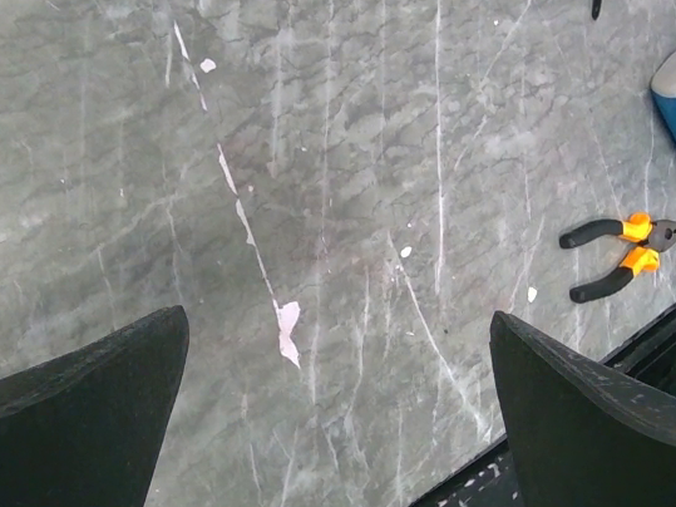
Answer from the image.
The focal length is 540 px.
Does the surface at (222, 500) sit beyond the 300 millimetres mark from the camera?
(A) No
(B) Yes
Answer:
(A)
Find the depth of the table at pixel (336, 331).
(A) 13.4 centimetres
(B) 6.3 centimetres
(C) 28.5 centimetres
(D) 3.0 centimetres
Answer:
(C)
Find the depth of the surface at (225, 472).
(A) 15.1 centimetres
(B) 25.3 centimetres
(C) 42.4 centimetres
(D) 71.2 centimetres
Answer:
(B)
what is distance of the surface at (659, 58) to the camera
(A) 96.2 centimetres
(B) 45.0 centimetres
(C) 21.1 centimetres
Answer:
(B)
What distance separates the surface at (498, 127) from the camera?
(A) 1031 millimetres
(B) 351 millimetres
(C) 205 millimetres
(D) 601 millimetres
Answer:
(B)
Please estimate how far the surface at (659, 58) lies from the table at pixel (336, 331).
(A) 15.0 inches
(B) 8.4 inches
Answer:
(A)
